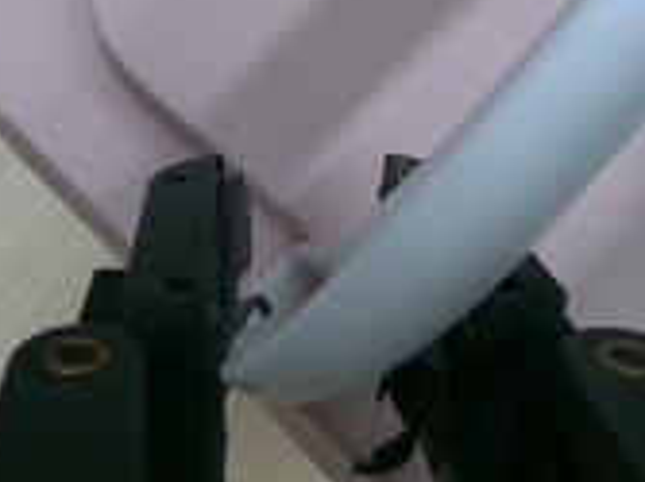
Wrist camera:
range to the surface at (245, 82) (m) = 0.136
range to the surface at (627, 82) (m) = 0.068
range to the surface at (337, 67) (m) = 0.139
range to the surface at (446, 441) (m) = 0.089
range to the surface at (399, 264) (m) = 0.074
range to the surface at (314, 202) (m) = 0.128
